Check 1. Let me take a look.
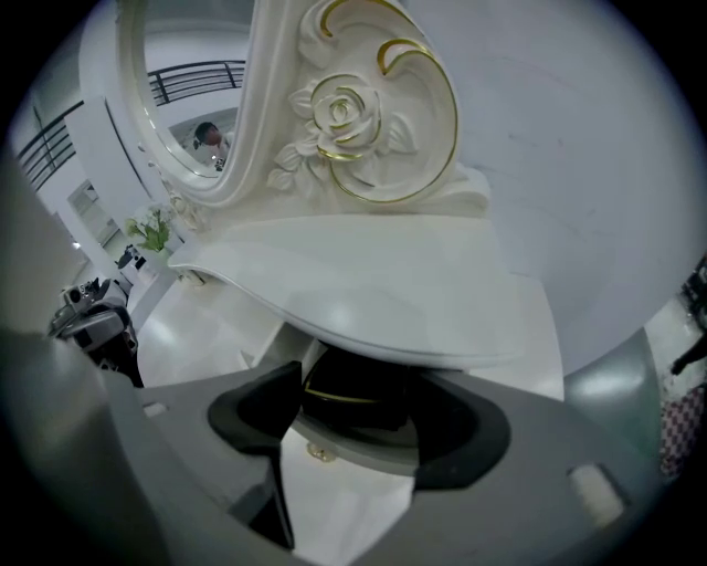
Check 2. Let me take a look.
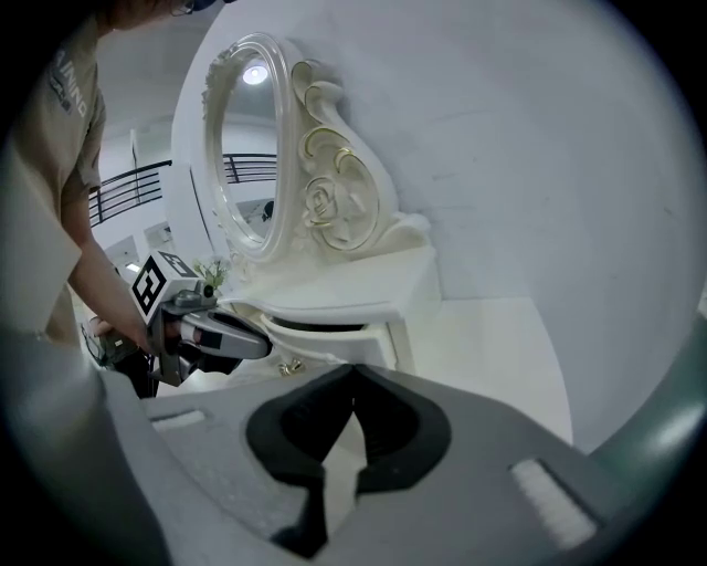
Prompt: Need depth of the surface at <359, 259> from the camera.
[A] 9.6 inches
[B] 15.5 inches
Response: A

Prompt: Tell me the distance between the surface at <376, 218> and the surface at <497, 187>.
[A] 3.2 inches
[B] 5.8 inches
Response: B

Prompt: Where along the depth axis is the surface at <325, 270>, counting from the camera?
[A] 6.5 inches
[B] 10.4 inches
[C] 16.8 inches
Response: B

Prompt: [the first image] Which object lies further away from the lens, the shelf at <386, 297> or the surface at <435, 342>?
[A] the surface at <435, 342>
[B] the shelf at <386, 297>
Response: B

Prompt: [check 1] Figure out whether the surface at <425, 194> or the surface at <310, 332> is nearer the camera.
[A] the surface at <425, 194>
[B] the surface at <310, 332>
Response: B

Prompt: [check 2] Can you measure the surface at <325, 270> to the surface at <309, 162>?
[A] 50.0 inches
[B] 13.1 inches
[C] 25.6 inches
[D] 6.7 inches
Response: D

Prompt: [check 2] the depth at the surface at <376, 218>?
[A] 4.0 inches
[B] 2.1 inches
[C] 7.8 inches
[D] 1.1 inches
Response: C

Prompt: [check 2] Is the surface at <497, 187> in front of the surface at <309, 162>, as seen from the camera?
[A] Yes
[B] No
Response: A

